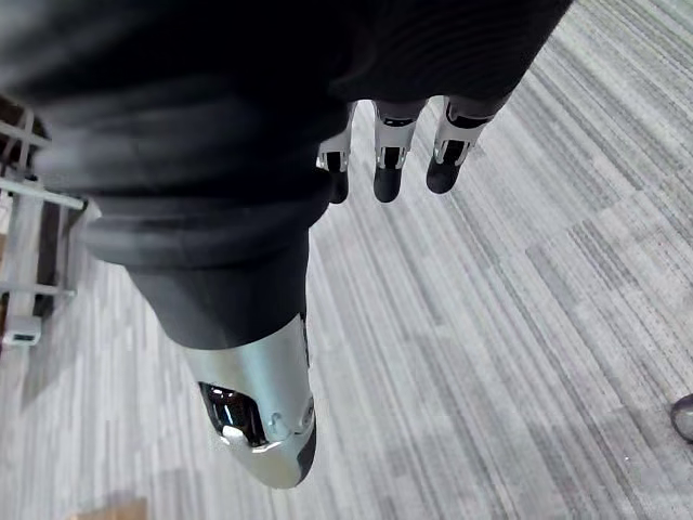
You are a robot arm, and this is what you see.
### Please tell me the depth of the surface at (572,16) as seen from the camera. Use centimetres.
Its depth is about 62.4 centimetres.

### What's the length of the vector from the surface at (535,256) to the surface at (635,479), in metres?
About 0.337 metres, straight-line.

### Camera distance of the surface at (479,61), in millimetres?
Roughly 67 millimetres from the viewpoint.

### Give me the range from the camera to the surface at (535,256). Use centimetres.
Depth: 56.5 centimetres.

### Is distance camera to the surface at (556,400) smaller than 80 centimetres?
yes

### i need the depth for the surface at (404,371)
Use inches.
I'd say 25.3 inches.

